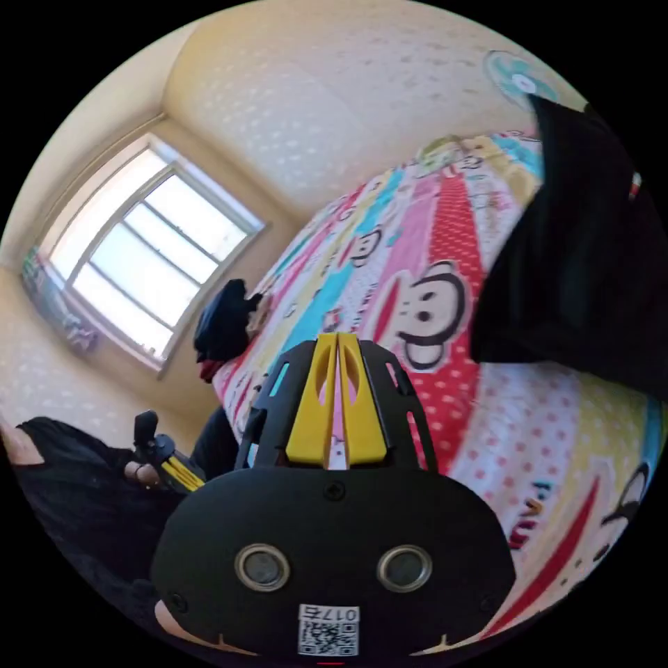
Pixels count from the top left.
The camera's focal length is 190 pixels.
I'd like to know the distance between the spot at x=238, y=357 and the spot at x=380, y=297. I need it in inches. 21.4in
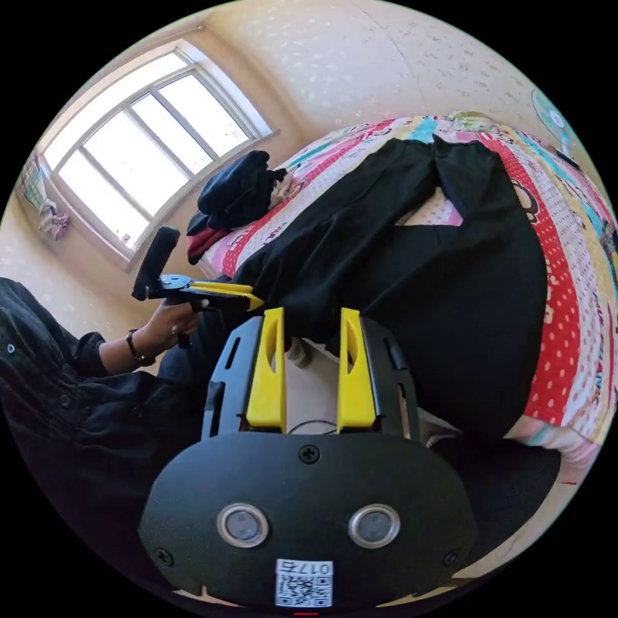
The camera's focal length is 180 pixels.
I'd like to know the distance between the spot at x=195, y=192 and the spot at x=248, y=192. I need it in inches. 40.8in
